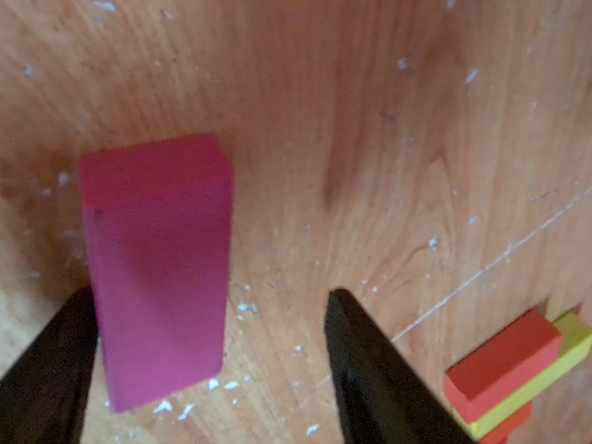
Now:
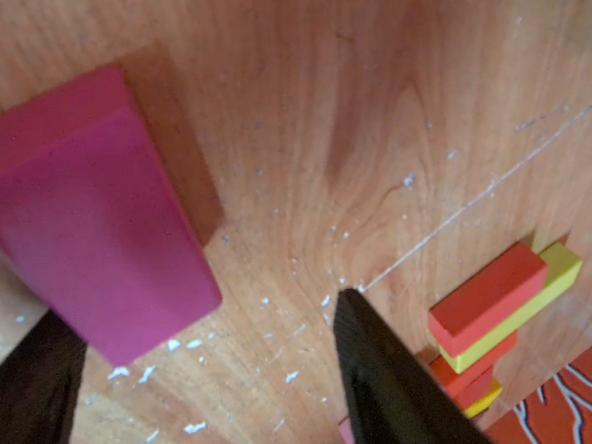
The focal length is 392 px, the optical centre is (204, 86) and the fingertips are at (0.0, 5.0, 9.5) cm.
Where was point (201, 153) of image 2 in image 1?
[262, 207]
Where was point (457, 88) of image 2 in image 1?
[480, 161]
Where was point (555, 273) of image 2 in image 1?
[568, 344]
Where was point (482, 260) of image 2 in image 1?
[497, 324]
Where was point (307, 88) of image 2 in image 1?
[354, 156]
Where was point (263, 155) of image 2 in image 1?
[312, 211]
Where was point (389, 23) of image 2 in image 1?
[425, 105]
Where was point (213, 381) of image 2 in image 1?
[242, 426]
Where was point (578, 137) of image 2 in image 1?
[589, 209]
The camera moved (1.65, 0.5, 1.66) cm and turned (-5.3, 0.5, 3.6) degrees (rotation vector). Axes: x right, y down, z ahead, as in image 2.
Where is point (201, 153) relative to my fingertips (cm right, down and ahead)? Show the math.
Match in image 1: (262, 207)
Lens distortion: small
Without the rotation = (262, 207) rotated by (5.3, -0.5, -3.6) degrees = (263, 165)
Shift in x = 263 - 201 = 62 px
Pixels from centre = 263 - 204 = 59 px
Depth = (focal length * move right - pixels from centre * move ahead) / shift = (392 * 1.65 - 59 * 1.66) / 62 = (646.8 - 97.94) / 62 = 548.86 / 62 = 8.9 cm
Right of the camera = (x - centre x) * depth / focal length = (201 - 204) * 8.9 / 392 = -0.1 cm
Down from the camera = (y - centre y) * depth / focal length = (153 - 86) * 8.9 / 392 = 1.5 cm
Offset = (right, down, depth) - fingertips = (-0.1, 1.5, 8.9) - (0.0, 5.0, 9.5) = (-0.1, -3.5, -0.6) cm
If I closed now, would that point be between the fingertips? no
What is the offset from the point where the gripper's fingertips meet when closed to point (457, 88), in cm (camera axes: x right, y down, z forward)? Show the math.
Match in image 1: (480, 161)
Lens distortion: small, but non-square pixels can throw off triangulation
Depth by eye: about 11.6 cm
Right of the camera = (x - centre x) * depth / focal length = (457 - 204) * 11.6 / 392 = 7.5 cm
Down from the camera = (y - centre y) * depth / focal length = (88 - 86) * 11.6 / 392 = 0.1 cm
Offset = (right, down, depth) - fingertips = (7.5, 0.1, 11.6) - (0.0, 5.0, 9.5) = (7.5, -4.9, 2.1) cm
If I closed now, would that point be between the fingertips? no
